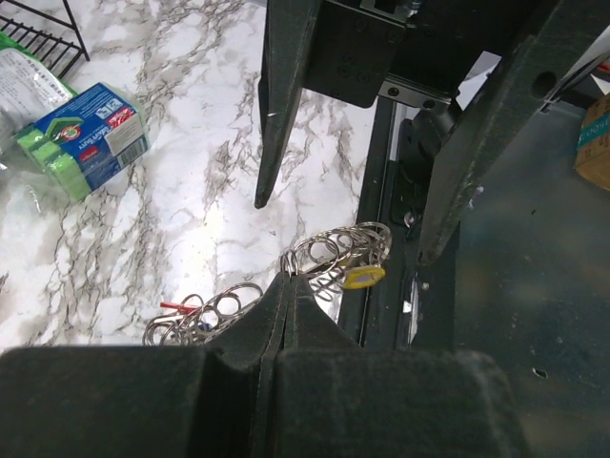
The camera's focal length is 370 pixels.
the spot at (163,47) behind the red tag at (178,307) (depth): 139 mm
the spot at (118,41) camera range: 556 mm
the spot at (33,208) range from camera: 436 mm
